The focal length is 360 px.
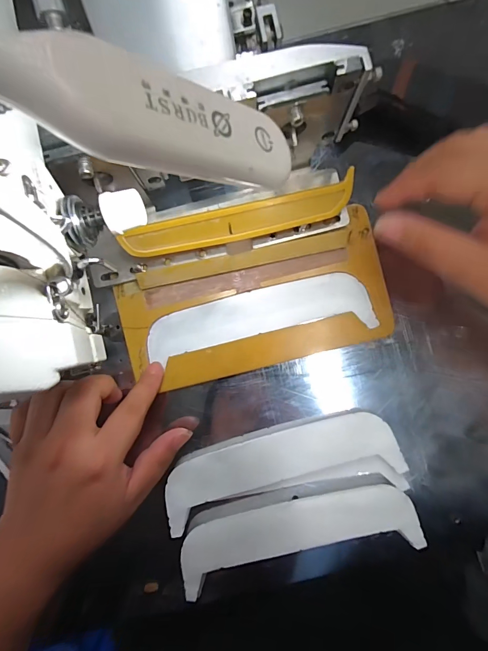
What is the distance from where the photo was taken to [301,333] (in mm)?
311

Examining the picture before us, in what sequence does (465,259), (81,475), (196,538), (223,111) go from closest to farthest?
(223,111), (465,259), (81,475), (196,538)

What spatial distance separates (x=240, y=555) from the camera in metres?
0.287

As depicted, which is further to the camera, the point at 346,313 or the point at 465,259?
the point at 346,313

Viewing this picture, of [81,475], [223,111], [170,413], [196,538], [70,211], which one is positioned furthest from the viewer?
[170,413]

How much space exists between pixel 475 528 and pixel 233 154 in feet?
1.150

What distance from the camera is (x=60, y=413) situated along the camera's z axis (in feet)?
0.812

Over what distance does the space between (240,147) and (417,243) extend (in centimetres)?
14.8

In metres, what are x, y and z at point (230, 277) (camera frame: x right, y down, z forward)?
(-0.011, -0.041, 0.309)

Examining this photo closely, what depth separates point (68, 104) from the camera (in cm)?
7.9

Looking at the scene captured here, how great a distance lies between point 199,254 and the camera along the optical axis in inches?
11.81

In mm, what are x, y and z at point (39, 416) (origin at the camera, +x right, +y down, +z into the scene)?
(-141, 62, 245)

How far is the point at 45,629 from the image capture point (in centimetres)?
51.3

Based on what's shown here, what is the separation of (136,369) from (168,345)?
1.29 inches

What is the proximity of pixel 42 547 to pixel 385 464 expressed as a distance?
260mm

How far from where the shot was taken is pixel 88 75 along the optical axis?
0.080 meters

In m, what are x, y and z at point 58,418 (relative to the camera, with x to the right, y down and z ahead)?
(-0.128, 0.064, 0.247)

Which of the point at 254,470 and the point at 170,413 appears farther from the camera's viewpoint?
the point at 170,413

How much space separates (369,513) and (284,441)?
0.088m

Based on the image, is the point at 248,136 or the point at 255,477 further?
the point at 255,477

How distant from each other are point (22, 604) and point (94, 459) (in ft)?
0.409

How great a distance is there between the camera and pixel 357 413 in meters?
0.301

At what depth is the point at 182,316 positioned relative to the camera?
0.310 m
